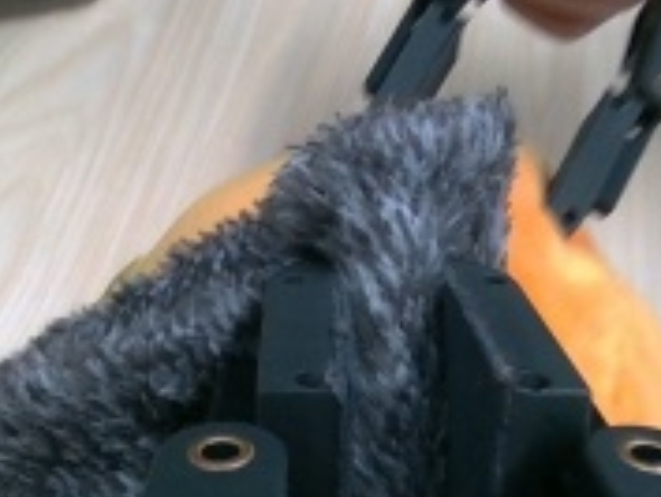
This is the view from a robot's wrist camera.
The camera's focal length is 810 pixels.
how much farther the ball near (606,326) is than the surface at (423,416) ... 3.8 cm
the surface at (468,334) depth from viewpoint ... 8.6 cm
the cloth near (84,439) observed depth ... 9.5 cm
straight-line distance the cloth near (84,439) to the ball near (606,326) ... 8.2 cm
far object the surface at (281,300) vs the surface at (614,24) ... the surface at (614,24)
